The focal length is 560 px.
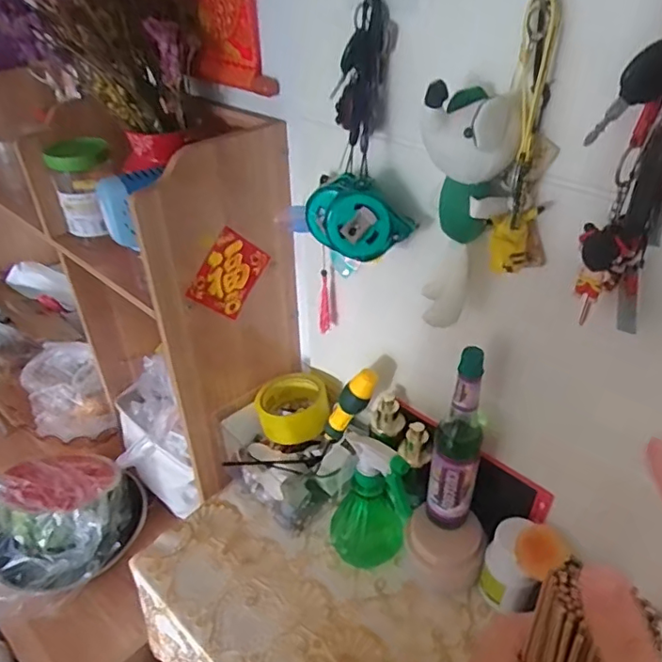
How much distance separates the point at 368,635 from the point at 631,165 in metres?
0.541

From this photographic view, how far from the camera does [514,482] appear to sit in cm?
61.0

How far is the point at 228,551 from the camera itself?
72.2 centimetres

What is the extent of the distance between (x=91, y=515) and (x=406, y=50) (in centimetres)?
74.3

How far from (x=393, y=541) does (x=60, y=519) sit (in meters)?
0.477

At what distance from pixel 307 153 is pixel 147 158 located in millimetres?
197

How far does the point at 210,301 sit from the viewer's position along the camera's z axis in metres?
0.689

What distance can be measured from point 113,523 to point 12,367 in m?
0.430

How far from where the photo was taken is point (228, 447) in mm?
810

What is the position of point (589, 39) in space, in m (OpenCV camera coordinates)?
(0.182, -0.205, 0.397)

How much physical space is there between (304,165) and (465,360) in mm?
336

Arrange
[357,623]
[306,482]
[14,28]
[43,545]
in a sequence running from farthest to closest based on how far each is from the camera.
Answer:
[43,545] → [306,482] → [357,623] → [14,28]

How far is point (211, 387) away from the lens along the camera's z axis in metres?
0.758

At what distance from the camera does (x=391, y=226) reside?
52.7cm

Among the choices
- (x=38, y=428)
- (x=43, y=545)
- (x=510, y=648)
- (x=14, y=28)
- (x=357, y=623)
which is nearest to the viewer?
(x=510, y=648)

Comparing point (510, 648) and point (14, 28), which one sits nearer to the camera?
point (510, 648)

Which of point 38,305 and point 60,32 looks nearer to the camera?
point 60,32

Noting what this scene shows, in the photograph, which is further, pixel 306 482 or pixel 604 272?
pixel 306 482

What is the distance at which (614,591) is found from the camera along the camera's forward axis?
8.60 inches

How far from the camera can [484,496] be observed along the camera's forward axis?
2.044ft

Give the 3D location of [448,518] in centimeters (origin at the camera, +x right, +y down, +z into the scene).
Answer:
(13.4, 21.4, 64.3)

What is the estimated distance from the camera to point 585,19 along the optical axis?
1.283ft

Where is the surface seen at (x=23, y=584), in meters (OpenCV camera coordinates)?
(-0.440, 0.364, 0.808)
